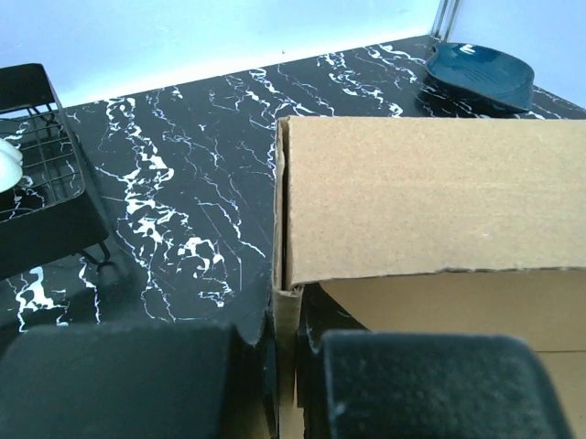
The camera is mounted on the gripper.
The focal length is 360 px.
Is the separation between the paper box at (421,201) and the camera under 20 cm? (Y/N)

Y

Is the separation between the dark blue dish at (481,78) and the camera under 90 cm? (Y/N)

Y

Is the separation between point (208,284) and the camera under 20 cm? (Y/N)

N

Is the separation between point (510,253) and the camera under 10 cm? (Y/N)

Y

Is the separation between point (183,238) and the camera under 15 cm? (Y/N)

N

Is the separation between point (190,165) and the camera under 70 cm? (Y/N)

Y

